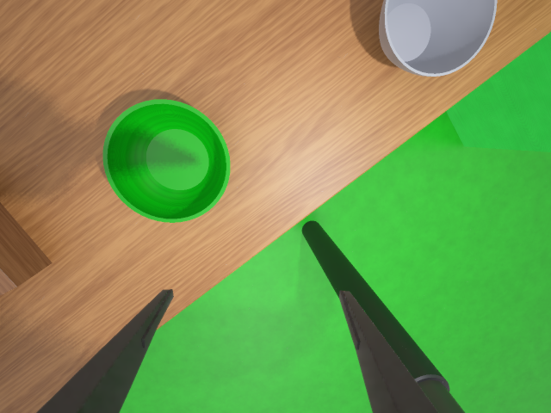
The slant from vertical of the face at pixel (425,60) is 28°.
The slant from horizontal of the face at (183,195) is 44°.
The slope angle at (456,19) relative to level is 65°.
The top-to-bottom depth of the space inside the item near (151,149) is 1.7 in.
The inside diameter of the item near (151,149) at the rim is 4.8 in.
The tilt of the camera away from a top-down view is 16°.
